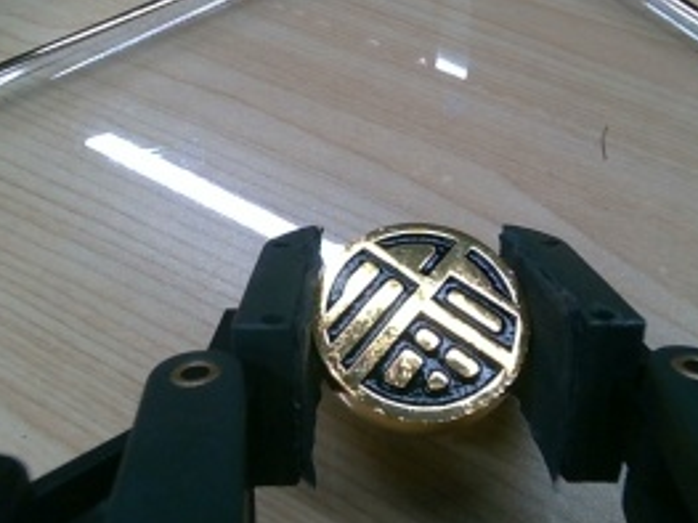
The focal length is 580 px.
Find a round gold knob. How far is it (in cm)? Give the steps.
Location: (420, 317)
Endpoints: (317, 326), (524, 326)
Apparent size = 524 − 317 = 207 px
Actual size ≈ 2.7 cm
Distance = focal length × actual size ÷ apparent size = 580 × 2.7 ÷ 207 = 7.6 cm
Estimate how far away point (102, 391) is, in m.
0.11
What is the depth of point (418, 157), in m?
0.14
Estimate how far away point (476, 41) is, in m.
0.17
